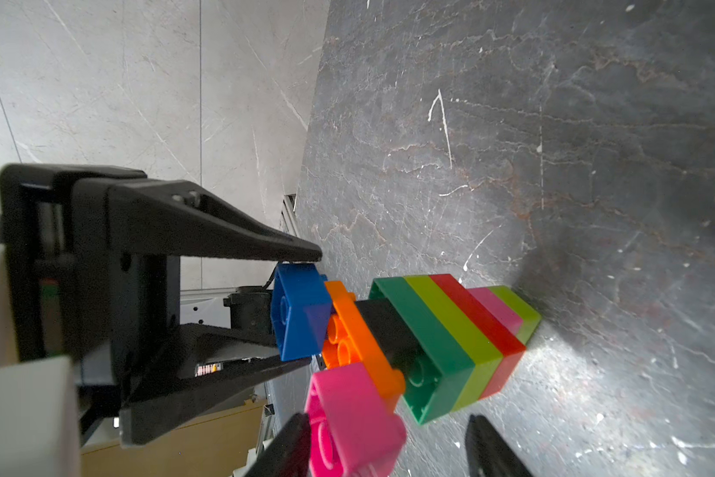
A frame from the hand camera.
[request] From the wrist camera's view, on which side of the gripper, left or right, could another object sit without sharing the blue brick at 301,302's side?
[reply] right
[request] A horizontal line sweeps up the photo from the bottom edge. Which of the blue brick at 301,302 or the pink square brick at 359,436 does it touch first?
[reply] the pink square brick
